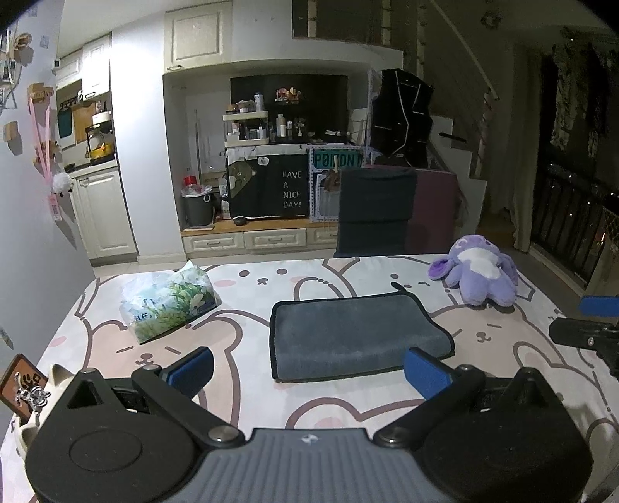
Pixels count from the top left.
**Question:** Less than 0.92 m from the camera: is that where the spot at 84,199 is?
**Answer:** No.

**Question:** whats closer to the camera the spot at 233,357 or the spot at 384,101
**Answer:** spot at 233,357

**Question:** What is the distance between the camera and the spot at 460,94? Give it in m.
**Answer:** 1.68

